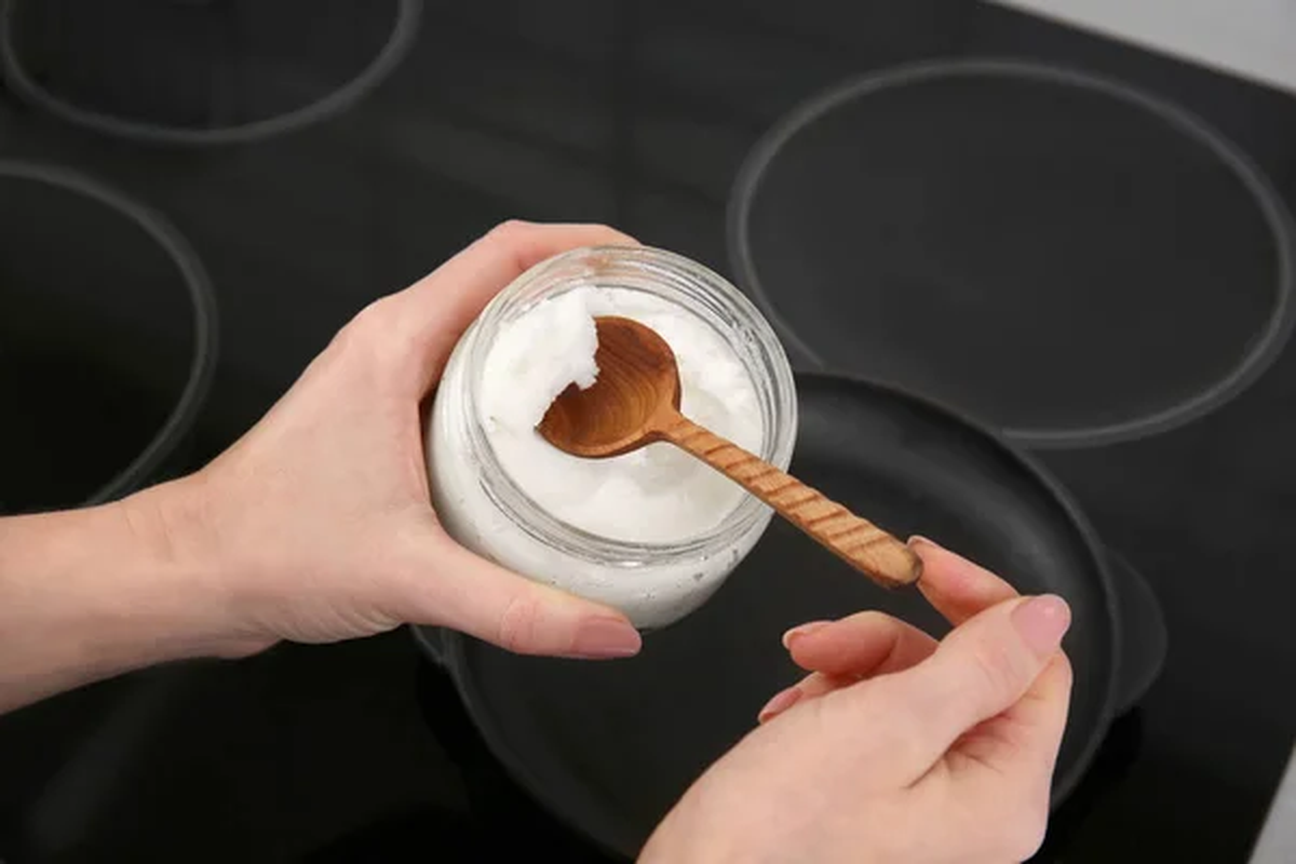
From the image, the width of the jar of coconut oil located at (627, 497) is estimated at 84 millimeters.
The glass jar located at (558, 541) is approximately 84 millimeters in width.
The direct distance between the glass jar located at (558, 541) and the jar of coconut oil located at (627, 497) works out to 24 millimeters.
